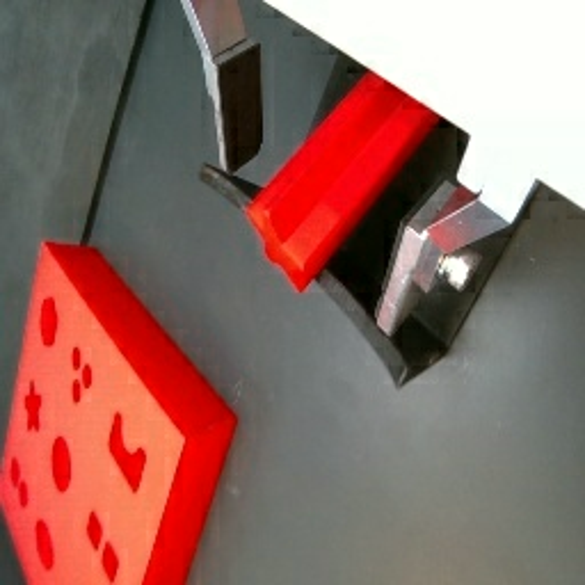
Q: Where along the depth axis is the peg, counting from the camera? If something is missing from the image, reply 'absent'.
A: I'd estimate 0.144 m.
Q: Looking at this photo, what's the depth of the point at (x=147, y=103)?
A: 0.326 m from the camera.
